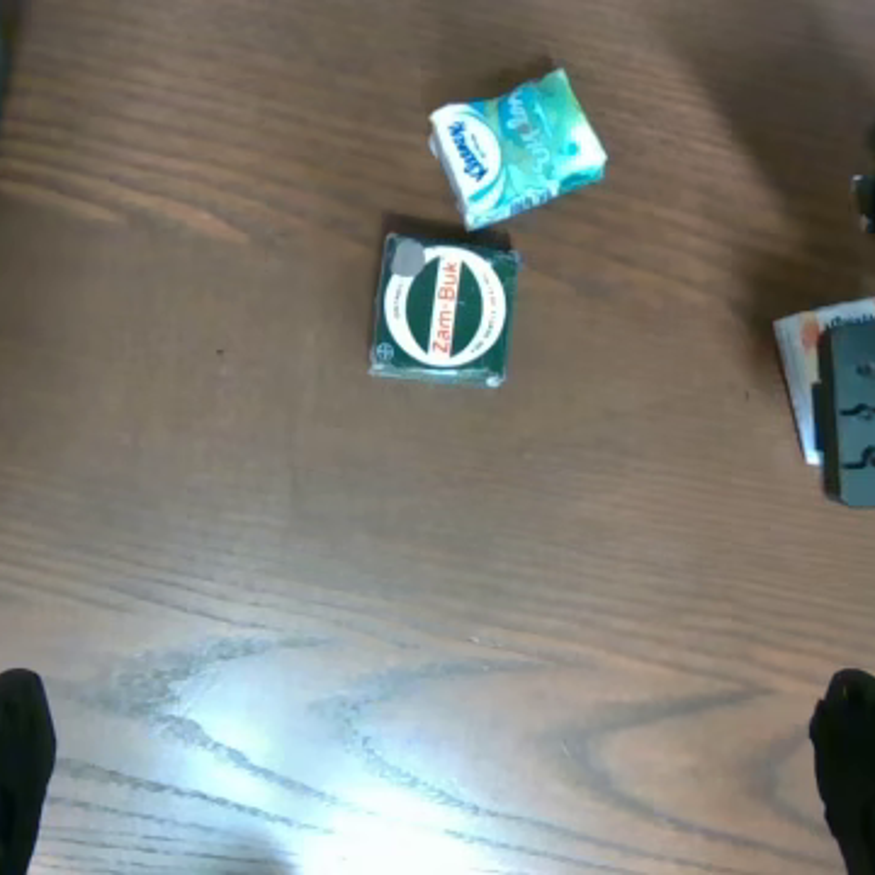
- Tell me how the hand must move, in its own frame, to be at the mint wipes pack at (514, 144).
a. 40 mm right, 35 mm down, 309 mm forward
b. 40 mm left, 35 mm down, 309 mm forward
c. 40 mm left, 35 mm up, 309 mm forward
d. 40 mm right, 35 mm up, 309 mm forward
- d
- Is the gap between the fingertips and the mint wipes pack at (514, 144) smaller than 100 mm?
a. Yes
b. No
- b
